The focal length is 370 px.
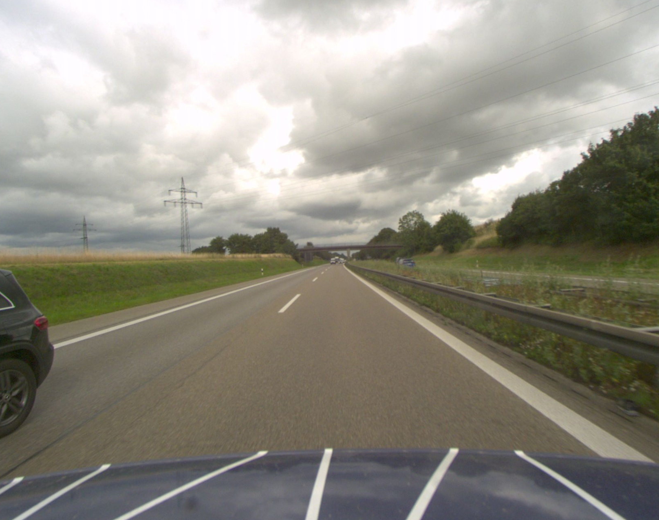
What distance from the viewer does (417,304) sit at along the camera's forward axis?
41.6 ft

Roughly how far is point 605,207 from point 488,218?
4882 centimetres

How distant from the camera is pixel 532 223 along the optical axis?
39.7 m

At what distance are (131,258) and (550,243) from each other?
38132mm

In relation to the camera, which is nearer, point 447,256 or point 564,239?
point 564,239

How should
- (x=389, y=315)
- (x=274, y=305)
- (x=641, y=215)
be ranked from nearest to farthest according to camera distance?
(x=389, y=315), (x=274, y=305), (x=641, y=215)

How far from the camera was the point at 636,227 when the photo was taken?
24.5 metres

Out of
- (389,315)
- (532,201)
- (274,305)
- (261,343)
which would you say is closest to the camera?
(261,343)

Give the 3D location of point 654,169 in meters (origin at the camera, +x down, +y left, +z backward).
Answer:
(-5.82, -20.89, -23.97)

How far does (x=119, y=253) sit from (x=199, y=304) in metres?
13.4

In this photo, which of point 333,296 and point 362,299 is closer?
point 362,299

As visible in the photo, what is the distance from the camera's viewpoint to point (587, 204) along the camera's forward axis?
100 feet

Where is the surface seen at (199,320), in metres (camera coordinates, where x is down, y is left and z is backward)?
(1.79, 3.78, -10.74)

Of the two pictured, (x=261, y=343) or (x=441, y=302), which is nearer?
(x=261, y=343)

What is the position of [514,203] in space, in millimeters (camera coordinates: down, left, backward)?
(-6923, -22750, -45981)

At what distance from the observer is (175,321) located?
35.3 feet

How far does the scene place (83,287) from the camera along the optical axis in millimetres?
16505

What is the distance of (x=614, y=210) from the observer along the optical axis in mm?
25574

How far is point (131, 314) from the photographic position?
506 inches

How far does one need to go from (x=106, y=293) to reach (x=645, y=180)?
103 ft

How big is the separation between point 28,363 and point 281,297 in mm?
13214

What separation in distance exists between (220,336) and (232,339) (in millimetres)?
441

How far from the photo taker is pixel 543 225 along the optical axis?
36.7 m
